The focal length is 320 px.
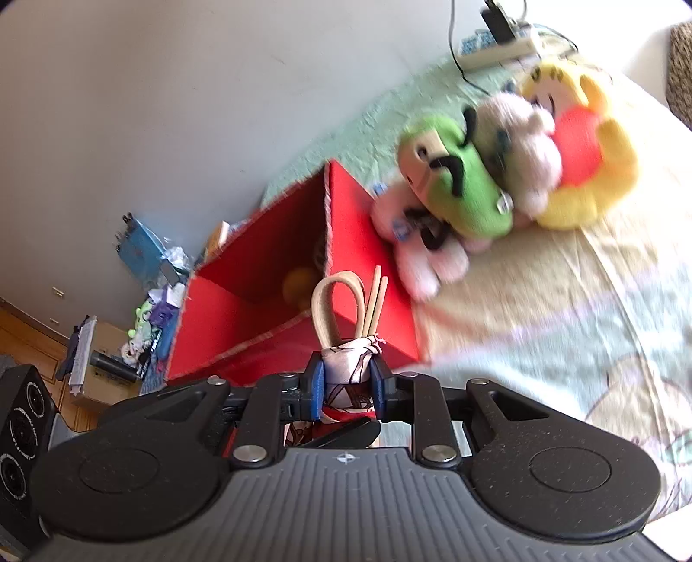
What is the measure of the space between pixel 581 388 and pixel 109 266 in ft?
4.90

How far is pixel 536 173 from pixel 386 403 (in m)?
0.21

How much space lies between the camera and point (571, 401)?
0.594 ft

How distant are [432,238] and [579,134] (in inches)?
6.31

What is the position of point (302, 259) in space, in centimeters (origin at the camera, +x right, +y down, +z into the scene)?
(-6.2, -2.9, 44.9)

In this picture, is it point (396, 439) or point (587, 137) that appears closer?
point (587, 137)

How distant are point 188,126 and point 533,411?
860 mm

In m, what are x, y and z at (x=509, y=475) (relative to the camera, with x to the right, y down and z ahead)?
(0.030, 0.036, 0.046)

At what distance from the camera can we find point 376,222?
1.036ft

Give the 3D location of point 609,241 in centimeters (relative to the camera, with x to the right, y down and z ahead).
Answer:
(22.7, -3.3, 20.9)

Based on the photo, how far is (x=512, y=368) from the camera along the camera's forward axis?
228 mm

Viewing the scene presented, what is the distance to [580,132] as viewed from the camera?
0.594 feet

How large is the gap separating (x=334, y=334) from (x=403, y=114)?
0.53m

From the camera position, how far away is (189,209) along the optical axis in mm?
893

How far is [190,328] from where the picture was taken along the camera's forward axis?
41.1 cm

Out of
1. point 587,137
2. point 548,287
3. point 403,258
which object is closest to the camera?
point 587,137

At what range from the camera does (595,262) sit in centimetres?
21.3

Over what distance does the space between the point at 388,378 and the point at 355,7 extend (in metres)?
0.68

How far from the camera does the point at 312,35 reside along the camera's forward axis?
1.710 ft

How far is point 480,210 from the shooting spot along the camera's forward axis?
23.0 cm

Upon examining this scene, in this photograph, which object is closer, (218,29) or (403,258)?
(403,258)

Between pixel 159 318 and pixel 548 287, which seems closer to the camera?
pixel 548 287

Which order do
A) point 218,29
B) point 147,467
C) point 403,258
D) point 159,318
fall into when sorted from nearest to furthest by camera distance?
point 147,467 → point 403,258 → point 218,29 → point 159,318
